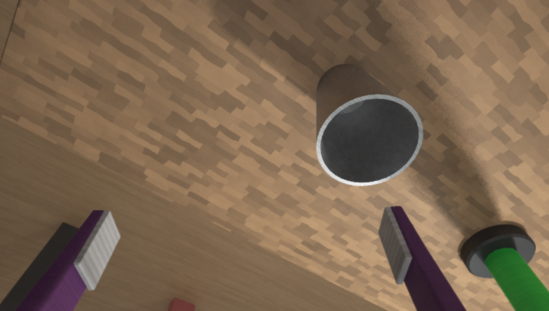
Question: Find the real distance, not the image one, between the cup located at (363,128) and the spot at pixel (516,135). (in cm)
Answer: Best guess: 18.9 cm.

Question: i need the depth for the cup located at (363,128)
(in cm)
Answer: Maybe 30.4 cm.

Question: Which lies at the greater depth: the spot at pixel (222,258) or the spot at pixel (487,193)?
Answer: That's the spot at pixel (222,258).

Question: Report the depth value at the spot at pixel (171,303). (in cm)
Answer: It's about 203.4 cm away.

Question: Of the spot at pixel (463,101) and the spot at pixel (355,181), which is a longer way from the camera?
Answer: Probably the spot at pixel (463,101).

Question: The spot at pixel (487,193) to the spot at pixel (463,101), how far in cm?
Answer: It comes to 14.2 cm.

Question: How far off is the spot at pixel (277,296) from whoever took this picture in cm?
Answer: It's 203.3 cm away.

Question: please estimate depth for the spot at pixel (516,135)
(in cm)
Answer: Looks like 35.1 cm.

